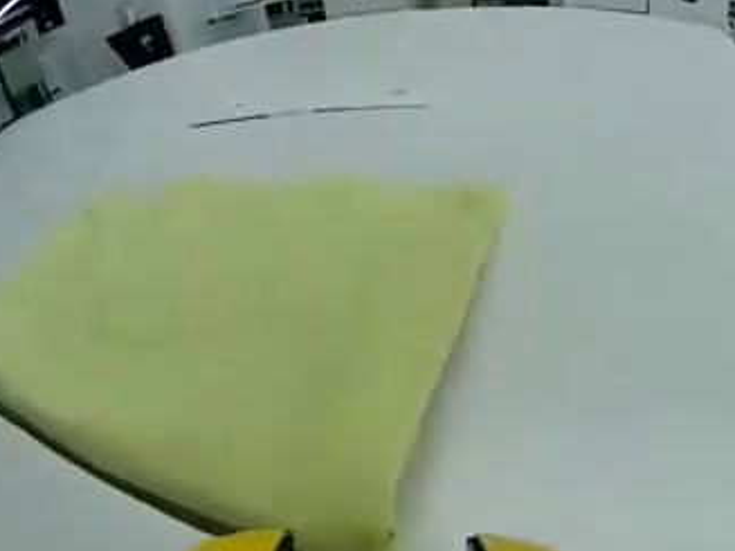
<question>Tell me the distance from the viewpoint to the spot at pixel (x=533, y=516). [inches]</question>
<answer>5.1 inches</answer>
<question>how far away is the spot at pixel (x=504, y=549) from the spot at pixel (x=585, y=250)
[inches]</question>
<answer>6.7 inches</answer>
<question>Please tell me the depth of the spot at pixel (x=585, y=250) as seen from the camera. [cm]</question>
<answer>22.3 centimeters</answer>
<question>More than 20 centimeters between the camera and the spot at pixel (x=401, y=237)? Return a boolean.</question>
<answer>true</answer>
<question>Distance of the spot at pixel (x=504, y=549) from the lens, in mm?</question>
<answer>92 millimeters</answer>
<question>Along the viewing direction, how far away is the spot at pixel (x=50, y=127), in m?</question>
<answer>0.945 meters</answer>
